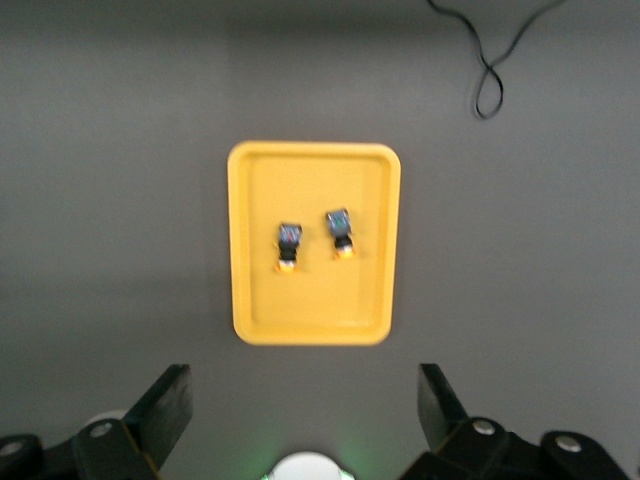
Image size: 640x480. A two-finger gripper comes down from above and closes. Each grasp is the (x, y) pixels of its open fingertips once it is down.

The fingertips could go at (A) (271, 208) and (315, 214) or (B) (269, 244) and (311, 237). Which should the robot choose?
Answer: B

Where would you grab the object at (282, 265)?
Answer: [[272, 244], [304, 248]]

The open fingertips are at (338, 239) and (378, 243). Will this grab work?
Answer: No

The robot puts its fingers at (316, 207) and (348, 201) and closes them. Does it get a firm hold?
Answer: No

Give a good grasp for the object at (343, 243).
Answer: [[325, 237], [356, 227]]

